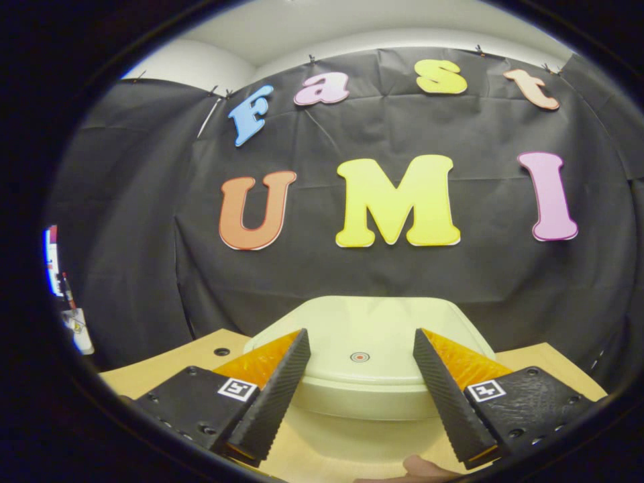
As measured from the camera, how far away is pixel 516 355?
32.4cm

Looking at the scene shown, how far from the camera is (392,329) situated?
0.586 feet

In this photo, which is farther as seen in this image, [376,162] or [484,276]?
[376,162]

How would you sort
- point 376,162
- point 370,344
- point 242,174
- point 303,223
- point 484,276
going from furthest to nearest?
point 242,174 > point 303,223 > point 376,162 > point 484,276 > point 370,344

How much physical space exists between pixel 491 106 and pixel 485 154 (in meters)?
0.247

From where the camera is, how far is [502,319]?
0.389 metres

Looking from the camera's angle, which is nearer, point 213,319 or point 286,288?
point 286,288

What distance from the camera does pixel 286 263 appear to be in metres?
0.666

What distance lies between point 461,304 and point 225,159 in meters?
1.041

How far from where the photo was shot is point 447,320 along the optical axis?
0.176 metres

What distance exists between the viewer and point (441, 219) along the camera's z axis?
1.635 ft

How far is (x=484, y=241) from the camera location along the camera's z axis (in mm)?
437

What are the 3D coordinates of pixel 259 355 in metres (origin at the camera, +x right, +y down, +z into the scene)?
(-0.042, 0.077, 0.109)

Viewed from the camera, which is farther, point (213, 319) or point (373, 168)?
point (213, 319)

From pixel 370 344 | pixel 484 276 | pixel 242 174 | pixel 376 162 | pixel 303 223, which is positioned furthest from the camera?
pixel 242 174

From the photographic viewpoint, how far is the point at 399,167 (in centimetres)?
55.6

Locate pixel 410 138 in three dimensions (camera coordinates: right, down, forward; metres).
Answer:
(0.249, -0.362, 0.543)

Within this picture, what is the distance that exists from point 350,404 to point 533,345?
27.32 inches

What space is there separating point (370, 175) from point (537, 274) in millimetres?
582

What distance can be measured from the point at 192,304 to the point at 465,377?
1.025 metres

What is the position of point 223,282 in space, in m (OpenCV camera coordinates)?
(-0.378, 0.168, 0.737)

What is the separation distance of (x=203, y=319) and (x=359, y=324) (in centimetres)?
89.6

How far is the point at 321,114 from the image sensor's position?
2.175 feet
